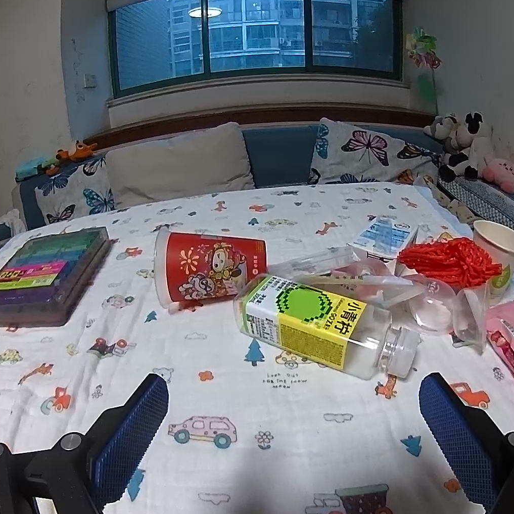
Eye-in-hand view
> Which direction, right or left as seen by the camera, moves the red cartoon-printed cup horizontally farther from the bottle @ (352, 336)?
[A] right [B] left
[B]
> To touch the red cartoon-printed cup and then the bottle @ (352, 336), should the gripper travel to the right or left?
[A] left [B] right
[B]
